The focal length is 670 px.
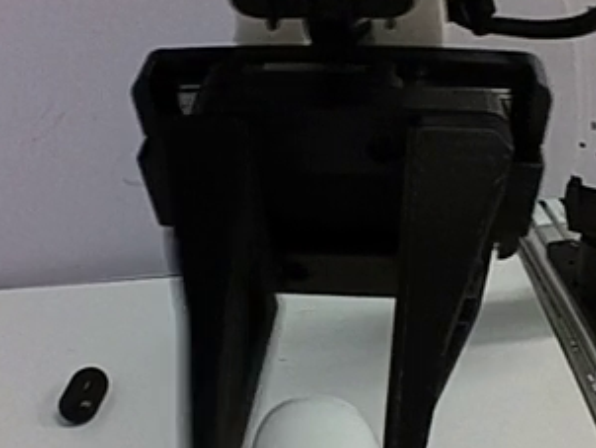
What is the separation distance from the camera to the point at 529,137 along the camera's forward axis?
0.512 ft

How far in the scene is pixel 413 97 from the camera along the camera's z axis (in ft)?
0.490

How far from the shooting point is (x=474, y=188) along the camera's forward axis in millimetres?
133

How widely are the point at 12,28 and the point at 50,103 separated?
0.101 metres

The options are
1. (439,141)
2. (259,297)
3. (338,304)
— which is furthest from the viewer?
(338,304)

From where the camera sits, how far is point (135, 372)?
2.142 ft

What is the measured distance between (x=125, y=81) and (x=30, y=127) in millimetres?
135

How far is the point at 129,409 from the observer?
603 millimetres

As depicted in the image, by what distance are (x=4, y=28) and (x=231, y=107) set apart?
67.7 centimetres

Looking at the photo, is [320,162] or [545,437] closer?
[320,162]

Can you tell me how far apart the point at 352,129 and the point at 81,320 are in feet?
2.184

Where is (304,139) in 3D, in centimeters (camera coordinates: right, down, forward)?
(0.2, -1.9, 15.1)

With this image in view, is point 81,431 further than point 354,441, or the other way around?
point 81,431

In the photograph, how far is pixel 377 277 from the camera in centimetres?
17.8

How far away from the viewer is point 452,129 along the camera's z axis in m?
0.138

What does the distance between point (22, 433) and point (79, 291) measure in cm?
24.8

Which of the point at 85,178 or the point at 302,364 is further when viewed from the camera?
the point at 85,178

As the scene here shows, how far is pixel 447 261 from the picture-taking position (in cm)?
12.9

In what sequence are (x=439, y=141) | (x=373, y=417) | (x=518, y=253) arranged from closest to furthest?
(x=439, y=141)
(x=373, y=417)
(x=518, y=253)

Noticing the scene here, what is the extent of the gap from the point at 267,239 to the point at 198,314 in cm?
4.3

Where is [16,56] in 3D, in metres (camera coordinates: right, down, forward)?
(-0.329, -0.197, 0.724)

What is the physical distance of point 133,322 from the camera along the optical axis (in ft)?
2.400

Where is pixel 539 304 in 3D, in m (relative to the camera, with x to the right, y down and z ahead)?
(0.253, 0.084, 0.669)
